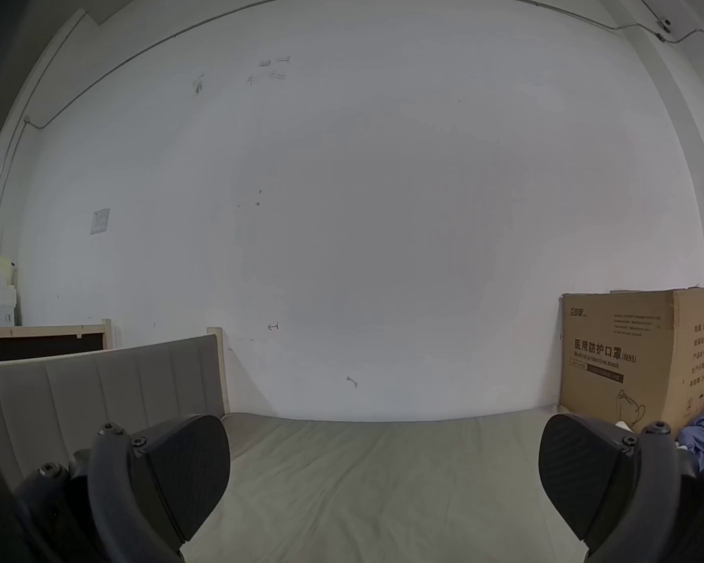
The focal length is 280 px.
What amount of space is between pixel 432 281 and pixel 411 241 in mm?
185

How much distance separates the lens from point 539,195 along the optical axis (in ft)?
3.40

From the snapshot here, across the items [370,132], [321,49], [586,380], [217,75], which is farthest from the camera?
[217,75]

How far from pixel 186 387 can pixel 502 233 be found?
1.38 meters

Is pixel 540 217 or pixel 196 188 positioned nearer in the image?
pixel 540 217

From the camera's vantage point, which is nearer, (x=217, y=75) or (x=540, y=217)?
(x=540, y=217)

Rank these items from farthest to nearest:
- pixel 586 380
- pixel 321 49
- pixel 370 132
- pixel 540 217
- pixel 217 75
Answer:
pixel 217 75 > pixel 321 49 > pixel 370 132 > pixel 540 217 > pixel 586 380

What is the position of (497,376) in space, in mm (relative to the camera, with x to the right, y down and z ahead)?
(592, 398, 1023)

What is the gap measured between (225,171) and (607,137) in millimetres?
2056

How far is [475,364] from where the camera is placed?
1042 mm

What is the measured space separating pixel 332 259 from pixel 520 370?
92.2 centimetres

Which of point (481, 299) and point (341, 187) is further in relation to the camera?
point (341, 187)

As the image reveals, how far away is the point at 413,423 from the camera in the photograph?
3.311ft

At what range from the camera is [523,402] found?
994 mm

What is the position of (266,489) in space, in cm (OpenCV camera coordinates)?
(-24.0, 53.9, 59.1)

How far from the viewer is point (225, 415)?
109.1 cm

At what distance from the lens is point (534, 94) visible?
1.06 meters

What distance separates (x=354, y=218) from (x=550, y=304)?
0.93 metres

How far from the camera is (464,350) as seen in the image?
1.05 meters

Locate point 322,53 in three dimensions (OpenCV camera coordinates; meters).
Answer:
(-0.204, -1.284, 1.254)

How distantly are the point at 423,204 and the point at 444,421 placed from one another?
89.3 centimetres

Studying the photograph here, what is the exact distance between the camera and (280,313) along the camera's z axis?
117.3 centimetres

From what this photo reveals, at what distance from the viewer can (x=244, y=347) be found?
118.5cm
